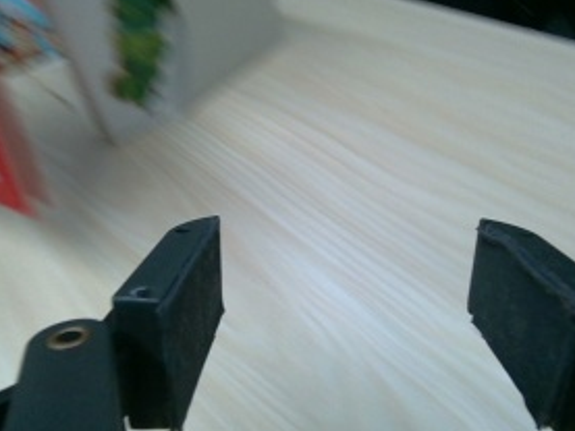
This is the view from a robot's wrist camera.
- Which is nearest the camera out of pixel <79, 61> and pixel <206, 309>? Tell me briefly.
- Pixel <206, 309>, I think.
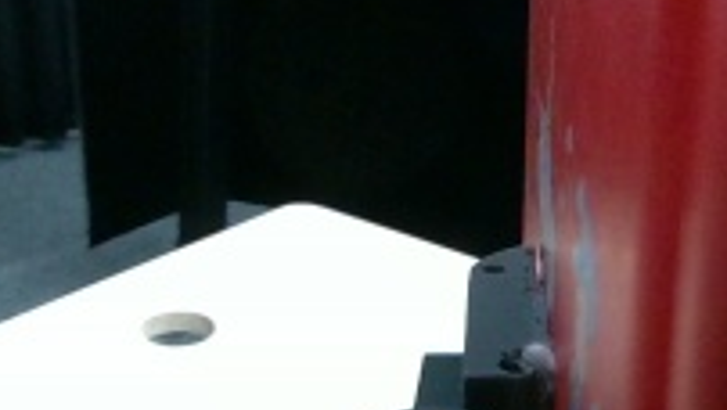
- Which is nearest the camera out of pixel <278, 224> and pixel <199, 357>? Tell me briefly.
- Pixel <199, 357>, I think.
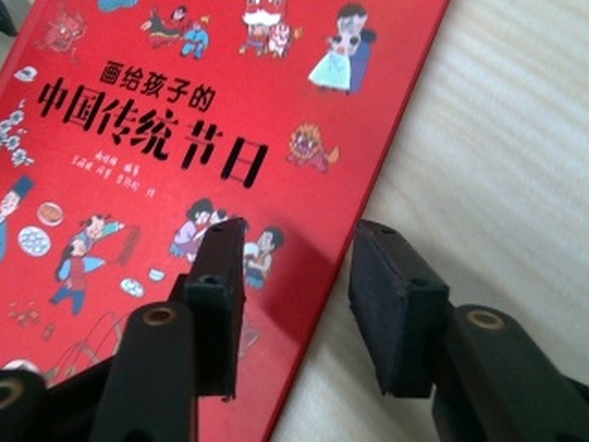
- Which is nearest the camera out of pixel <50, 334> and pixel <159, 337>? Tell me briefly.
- Pixel <159, 337>, I think.
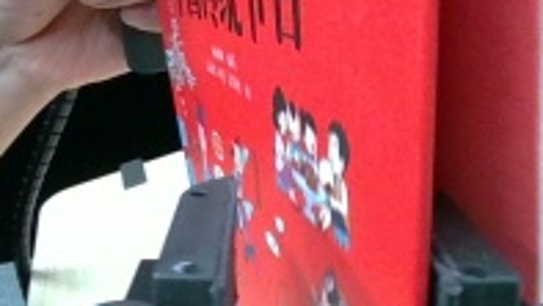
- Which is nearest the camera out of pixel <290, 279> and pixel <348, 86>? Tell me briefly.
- Pixel <348, 86>, I think.
